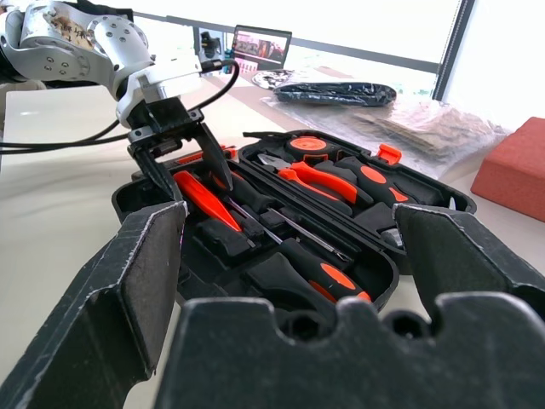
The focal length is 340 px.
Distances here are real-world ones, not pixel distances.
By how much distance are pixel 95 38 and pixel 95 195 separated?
0.155 m

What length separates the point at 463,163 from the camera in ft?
1.530

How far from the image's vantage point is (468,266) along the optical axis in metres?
0.068

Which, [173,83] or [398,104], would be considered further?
[398,104]

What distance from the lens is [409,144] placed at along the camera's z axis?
0.500 meters

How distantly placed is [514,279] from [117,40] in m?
0.348

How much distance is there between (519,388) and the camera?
4.1cm

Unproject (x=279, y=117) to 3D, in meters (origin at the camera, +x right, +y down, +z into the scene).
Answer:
(0.015, -0.150, 0.598)

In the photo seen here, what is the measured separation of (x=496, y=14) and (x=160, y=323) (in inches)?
41.09

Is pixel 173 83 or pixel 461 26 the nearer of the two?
pixel 173 83

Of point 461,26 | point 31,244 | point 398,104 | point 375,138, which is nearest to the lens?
point 31,244

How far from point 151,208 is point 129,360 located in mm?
37

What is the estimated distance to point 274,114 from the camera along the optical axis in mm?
611

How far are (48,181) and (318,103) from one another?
46.2 cm

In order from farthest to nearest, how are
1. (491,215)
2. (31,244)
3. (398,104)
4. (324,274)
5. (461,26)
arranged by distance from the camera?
(461,26) → (398,104) → (491,215) → (31,244) → (324,274)

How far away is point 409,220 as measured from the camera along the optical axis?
0.315ft

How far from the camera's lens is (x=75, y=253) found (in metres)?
0.284

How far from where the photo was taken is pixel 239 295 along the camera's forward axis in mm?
232

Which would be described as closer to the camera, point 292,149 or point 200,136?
point 200,136

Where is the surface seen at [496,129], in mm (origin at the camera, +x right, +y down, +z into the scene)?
(367, -119, 548)

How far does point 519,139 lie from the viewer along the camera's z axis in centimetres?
43.0

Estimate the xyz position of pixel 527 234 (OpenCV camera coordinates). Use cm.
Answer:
(26.7, 3.4, 34.8)

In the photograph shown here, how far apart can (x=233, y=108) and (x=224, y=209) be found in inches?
14.33
